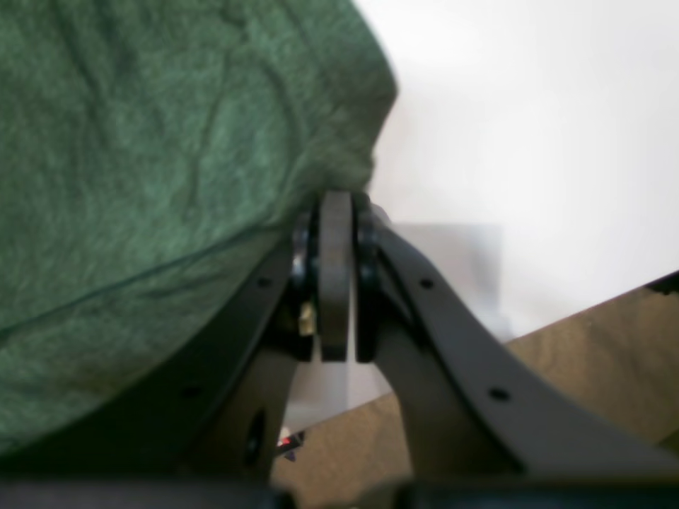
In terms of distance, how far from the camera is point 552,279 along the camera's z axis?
141 mm

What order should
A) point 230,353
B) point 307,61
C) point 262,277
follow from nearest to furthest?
point 230,353, point 262,277, point 307,61

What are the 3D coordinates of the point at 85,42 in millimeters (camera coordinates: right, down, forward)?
(-80, -67, 122)

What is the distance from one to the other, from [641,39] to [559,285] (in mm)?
86

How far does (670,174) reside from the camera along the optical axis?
13.4 centimetres

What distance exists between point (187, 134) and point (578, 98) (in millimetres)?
129

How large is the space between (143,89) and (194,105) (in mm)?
18

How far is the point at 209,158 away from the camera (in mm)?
124

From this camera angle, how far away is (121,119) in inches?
4.95

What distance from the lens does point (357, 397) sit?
147mm

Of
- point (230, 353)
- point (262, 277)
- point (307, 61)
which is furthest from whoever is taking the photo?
point (307, 61)

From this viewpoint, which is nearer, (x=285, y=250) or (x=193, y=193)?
(x=285, y=250)

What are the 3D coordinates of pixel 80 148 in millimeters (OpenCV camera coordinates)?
(-83, -34, 125)

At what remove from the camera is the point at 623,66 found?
12.6cm

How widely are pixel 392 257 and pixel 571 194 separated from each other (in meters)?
0.085

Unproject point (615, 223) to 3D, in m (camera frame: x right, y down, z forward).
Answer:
(0.099, -0.011, 0.137)

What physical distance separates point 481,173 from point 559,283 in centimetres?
5.1

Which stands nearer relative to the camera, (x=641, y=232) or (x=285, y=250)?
(x=285, y=250)

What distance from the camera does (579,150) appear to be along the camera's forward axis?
13.2 cm

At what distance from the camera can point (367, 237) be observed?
0.095 m

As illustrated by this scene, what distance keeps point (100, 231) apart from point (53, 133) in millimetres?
36

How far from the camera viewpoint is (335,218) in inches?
3.91
